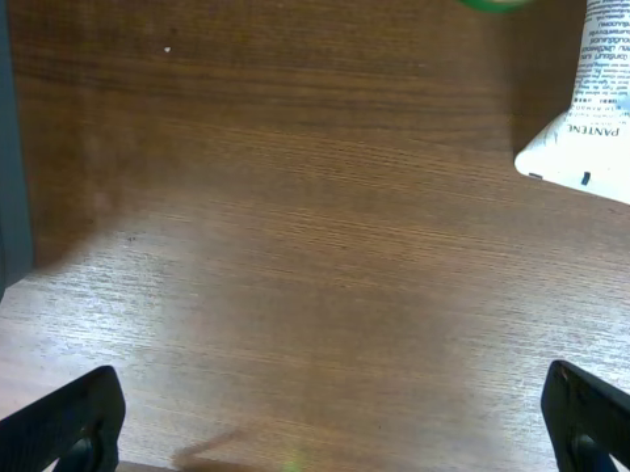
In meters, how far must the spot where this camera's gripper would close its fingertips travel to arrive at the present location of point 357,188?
0.18

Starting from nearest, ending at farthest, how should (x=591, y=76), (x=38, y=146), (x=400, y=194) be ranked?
(x=591, y=76)
(x=400, y=194)
(x=38, y=146)

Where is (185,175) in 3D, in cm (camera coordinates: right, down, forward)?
(-8.3, -3.9, 27.9)

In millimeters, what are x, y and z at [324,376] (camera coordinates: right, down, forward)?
(8, 104, 313)

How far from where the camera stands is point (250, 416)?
0.33 metres

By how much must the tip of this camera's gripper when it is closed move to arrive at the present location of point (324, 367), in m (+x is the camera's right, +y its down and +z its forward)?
(0.004, 0.062, 0.216)

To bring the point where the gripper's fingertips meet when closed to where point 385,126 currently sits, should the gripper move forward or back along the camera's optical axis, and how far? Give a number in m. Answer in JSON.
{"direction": "forward", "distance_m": 0.156}

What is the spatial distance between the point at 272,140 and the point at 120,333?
0.19 metres

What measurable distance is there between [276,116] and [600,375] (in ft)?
0.91

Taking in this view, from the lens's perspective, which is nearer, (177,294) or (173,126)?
(173,126)

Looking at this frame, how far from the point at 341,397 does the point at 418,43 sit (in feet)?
0.81

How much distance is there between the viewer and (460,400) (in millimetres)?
303

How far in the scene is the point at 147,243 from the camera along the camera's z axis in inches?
11.78

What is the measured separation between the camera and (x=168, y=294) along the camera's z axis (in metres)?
0.31

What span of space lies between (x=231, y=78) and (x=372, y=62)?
0.08 m

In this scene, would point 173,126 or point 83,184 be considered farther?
point 83,184

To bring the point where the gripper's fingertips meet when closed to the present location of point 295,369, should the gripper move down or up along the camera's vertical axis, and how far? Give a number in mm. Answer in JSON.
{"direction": "down", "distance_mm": 64}

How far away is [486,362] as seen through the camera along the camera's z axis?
0.29m

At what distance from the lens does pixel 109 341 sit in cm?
33.1

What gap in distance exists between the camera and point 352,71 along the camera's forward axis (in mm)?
245

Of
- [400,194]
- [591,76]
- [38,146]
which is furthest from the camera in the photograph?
[38,146]

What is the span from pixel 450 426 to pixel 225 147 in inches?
10.08

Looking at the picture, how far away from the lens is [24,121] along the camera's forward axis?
28.3cm

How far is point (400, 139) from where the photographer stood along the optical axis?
25.2 centimetres

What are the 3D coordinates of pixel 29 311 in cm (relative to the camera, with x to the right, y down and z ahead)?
(-21.7, 5.8, 33.3)

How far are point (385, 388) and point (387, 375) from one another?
0.038 ft

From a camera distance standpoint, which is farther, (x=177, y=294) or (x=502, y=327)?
(x=177, y=294)
